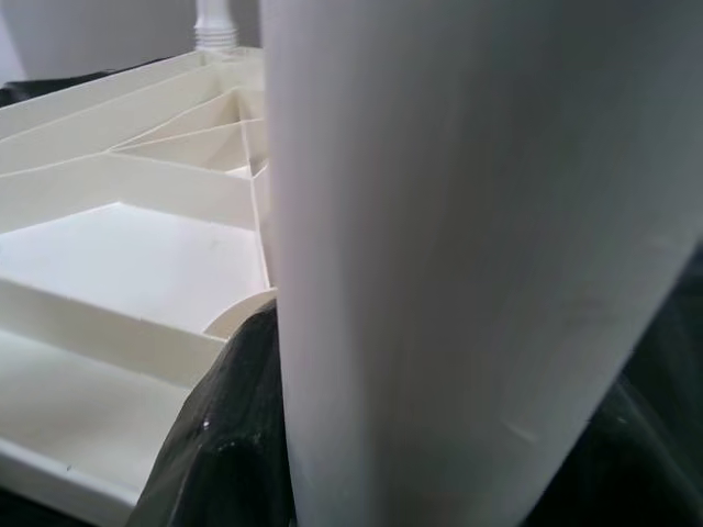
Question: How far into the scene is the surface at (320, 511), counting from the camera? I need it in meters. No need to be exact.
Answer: 0.06 m.

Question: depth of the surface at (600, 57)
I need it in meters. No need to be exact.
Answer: 0.04 m.

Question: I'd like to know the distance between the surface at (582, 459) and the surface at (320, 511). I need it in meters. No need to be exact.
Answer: 0.04 m.

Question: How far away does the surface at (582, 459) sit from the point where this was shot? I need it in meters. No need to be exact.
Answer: 0.06 m.

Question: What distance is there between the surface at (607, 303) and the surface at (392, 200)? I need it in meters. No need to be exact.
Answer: 0.03 m.

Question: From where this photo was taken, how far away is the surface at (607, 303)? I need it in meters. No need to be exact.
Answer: 0.05 m.

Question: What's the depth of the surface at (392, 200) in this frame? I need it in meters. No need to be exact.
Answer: 0.05 m.

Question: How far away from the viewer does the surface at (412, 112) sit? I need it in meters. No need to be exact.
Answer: 0.05 m.

